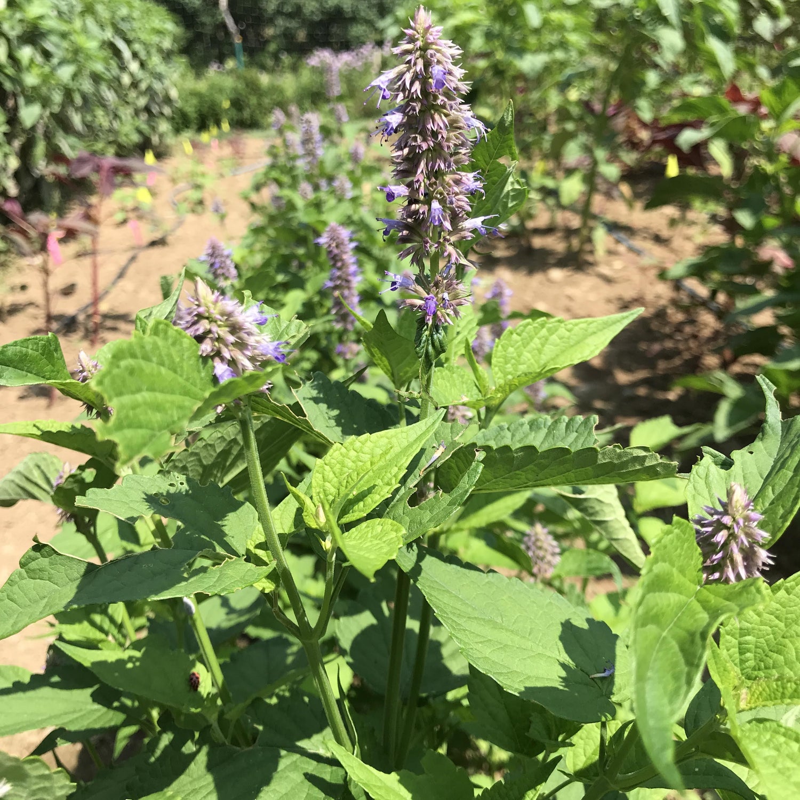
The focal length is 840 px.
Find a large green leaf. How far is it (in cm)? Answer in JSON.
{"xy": [675, 635], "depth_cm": 23.3}
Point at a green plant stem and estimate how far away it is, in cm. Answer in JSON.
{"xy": [289, 582], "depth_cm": 30.7}
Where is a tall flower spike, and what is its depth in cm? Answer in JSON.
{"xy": [430, 143], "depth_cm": 31.4}
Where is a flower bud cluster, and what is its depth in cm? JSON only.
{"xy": [227, 332], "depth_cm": 26.5}
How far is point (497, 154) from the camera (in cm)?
33.1
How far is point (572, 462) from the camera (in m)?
0.295
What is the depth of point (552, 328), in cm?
35.3
